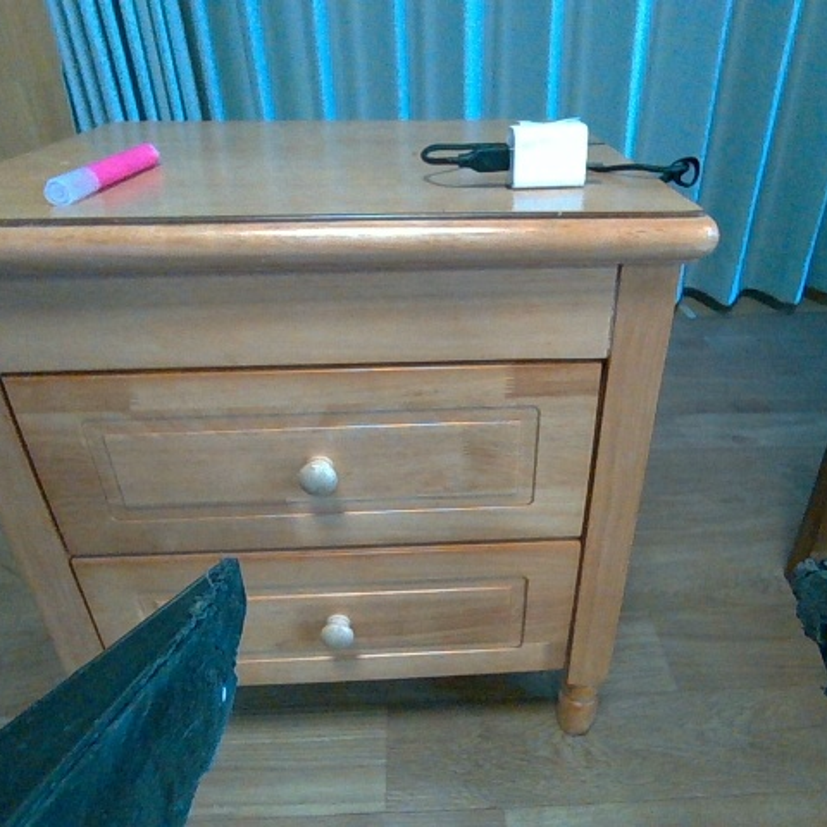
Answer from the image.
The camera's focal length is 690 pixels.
Does the drawer at pixel column 155, row 464 lie closer than 20 cm to the tips of the claw? Format: JSON

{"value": false}

Give me the range from the camera to the round knob at pixel column 316, row 478. Measure in centimeters. Round it. Format: JSON

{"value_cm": 45}

How far must I translate sideways so my jaws align with the round knob at pixel column 316, row 478, in centimeters? Round it. Format: JSON Count right as positive.

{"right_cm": -10}

Ignoring left-right and up-down, how far ahead of the fingers along the gripper's axis is the pink marker, in centimeters? Round it. Format: JSON

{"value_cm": 32}

Test item: indicate whether the pink marker is located left or right of the gripper. Format: JSON

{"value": "left"}

